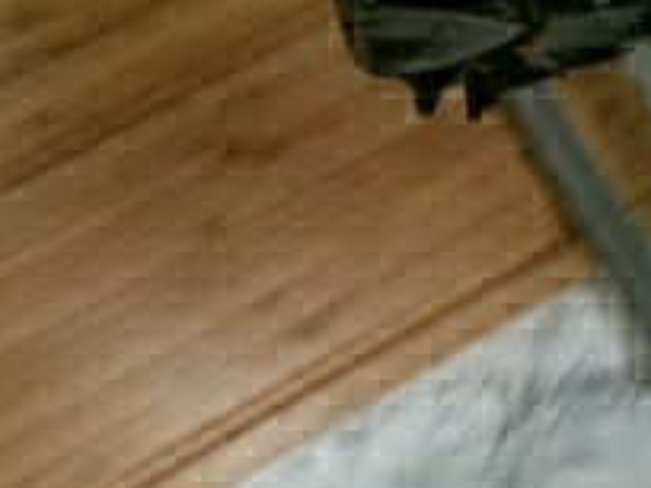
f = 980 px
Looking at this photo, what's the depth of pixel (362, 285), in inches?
Estimated at 14.9in.

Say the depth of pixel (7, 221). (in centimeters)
It's roughly 36.4cm from the lens.

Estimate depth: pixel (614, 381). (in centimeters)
It's roughly 40.5cm from the lens.

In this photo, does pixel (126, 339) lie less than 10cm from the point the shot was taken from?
No

